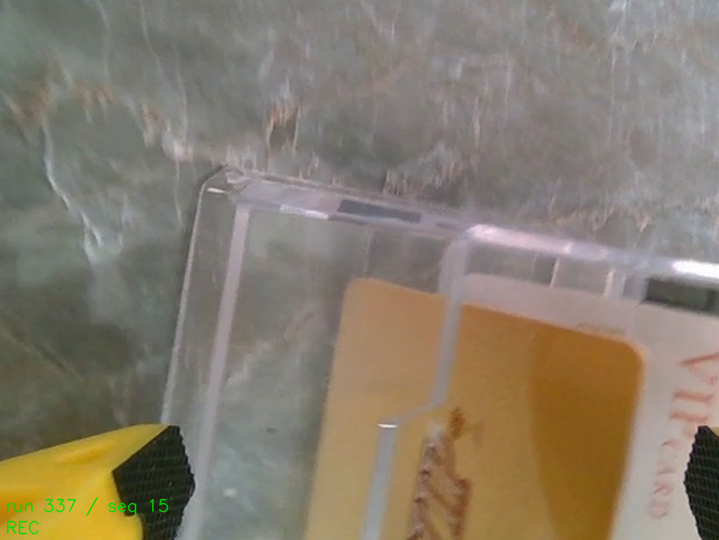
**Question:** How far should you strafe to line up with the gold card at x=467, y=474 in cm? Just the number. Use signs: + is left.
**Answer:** -0.6

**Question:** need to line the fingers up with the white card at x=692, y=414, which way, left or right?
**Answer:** right

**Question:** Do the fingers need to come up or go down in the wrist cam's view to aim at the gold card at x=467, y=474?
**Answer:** down

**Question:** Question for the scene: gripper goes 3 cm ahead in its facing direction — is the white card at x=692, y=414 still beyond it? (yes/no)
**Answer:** no

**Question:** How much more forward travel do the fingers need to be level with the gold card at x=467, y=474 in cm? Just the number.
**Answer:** 0.9

